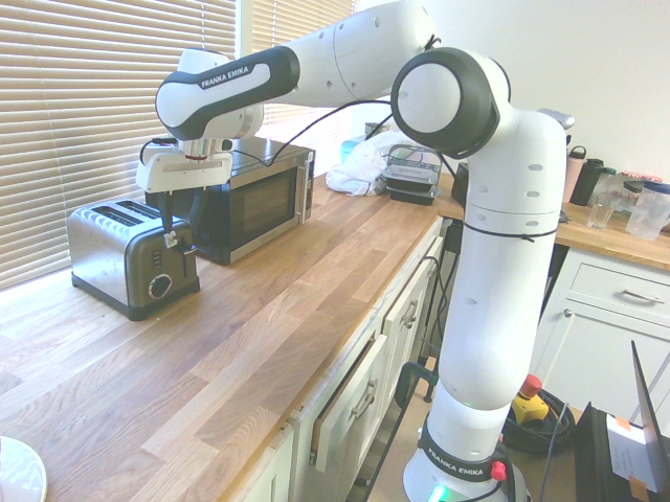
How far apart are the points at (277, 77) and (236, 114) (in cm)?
15.7
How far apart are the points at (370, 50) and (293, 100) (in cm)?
12.6
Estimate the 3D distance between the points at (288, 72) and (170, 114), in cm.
20.3
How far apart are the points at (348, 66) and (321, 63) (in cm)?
3.7
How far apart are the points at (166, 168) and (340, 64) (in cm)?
40.0
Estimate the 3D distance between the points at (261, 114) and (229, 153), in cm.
16.7
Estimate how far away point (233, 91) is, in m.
0.57
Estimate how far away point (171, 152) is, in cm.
74.7
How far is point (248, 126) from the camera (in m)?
0.70
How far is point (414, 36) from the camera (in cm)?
48.4
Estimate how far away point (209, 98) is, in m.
0.59
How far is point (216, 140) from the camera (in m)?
0.79
